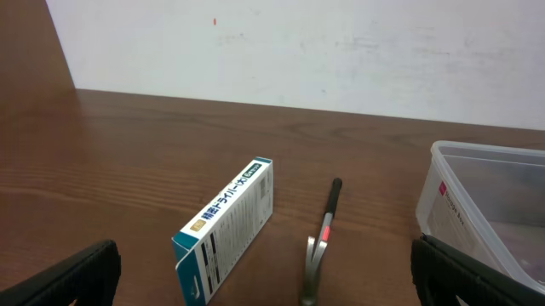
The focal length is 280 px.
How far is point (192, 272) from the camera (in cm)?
20.8
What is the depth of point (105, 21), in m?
0.57
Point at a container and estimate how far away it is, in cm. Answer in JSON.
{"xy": [492, 235], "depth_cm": 19.5}
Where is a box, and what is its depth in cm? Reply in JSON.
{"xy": [210, 242], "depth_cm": 22.2}
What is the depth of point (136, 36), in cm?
57.5
